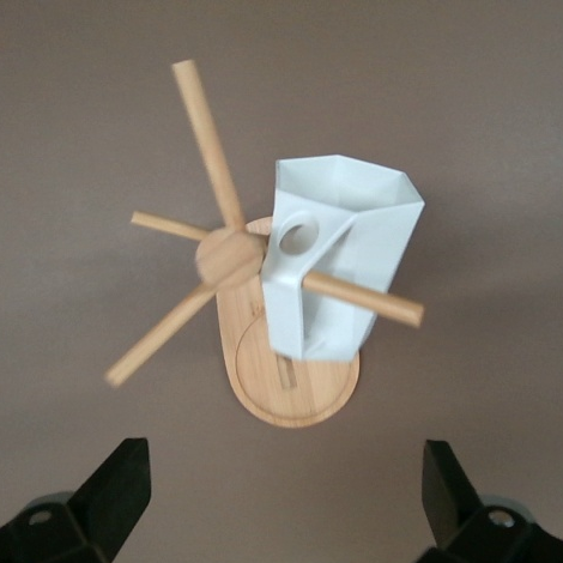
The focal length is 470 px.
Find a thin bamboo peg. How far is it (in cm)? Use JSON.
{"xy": [403, 310], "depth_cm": 19.6}
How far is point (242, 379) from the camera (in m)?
0.48
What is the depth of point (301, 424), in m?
0.48
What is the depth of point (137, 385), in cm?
48.7
